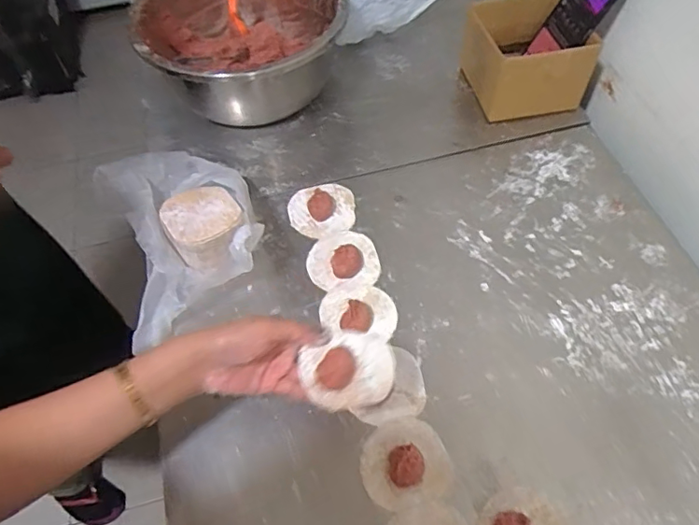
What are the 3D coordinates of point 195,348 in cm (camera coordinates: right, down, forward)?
(-12.7, 7.1, 44.3)

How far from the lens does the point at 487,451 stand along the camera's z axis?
0.511 m

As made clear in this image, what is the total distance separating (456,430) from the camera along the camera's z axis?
1.716 feet

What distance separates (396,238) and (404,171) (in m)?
0.109

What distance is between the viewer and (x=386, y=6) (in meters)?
0.832

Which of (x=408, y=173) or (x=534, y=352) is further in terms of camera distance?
(x=408, y=173)

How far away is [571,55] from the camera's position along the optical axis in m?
0.681

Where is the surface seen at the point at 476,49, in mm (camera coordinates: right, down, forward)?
(179, -299, 763)

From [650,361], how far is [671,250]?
150 millimetres

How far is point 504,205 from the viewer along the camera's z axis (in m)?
0.672

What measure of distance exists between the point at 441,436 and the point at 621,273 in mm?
283

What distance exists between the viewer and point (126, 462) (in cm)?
128.4

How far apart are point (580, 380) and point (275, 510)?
323 mm

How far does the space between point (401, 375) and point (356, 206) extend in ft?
0.751

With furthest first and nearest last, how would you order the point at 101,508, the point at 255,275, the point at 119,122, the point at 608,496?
the point at 119,122
the point at 101,508
the point at 255,275
the point at 608,496

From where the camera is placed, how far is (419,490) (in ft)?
1.620

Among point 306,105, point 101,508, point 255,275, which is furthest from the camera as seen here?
point 101,508

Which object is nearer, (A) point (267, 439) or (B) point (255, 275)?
(A) point (267, 439)

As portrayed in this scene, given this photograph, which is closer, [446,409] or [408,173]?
[446,409]

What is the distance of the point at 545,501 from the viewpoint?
486 millimetres

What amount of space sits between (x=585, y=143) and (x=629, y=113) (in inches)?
3.22

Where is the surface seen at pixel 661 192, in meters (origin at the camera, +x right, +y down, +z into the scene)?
(0.431, -0.096, 0.751)

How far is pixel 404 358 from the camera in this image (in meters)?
0.565
